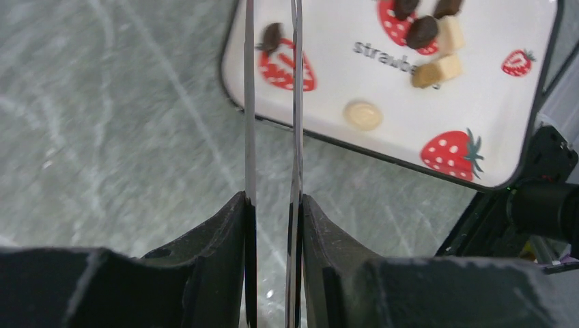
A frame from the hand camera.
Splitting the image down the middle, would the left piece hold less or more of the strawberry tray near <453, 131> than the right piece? less
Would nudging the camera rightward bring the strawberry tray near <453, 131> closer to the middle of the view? yes
